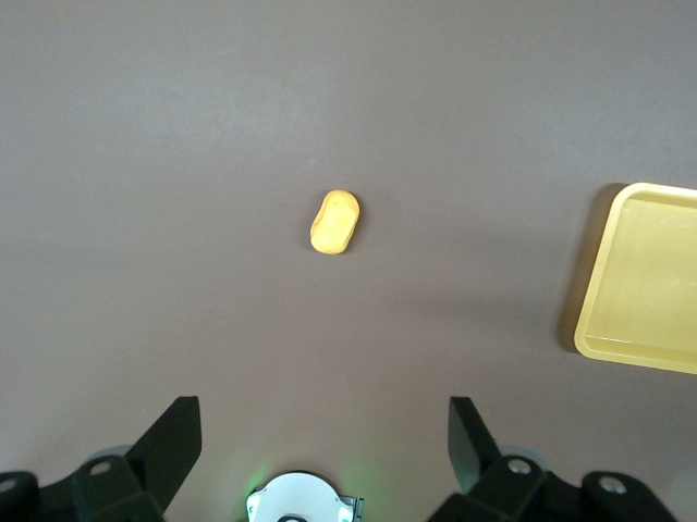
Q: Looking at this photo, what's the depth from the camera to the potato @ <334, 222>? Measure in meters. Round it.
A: Looks like 0.59 meters.
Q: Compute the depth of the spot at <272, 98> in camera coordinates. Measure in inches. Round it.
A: Depth: 24 inches.
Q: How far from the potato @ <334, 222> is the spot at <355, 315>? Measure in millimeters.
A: The distance is about 162 millimeters.
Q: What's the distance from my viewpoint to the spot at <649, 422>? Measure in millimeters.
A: Estimated at 670 millimeters.
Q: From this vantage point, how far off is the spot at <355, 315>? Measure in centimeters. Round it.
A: 67 centimeters.
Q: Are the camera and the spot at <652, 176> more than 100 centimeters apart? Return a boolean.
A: false
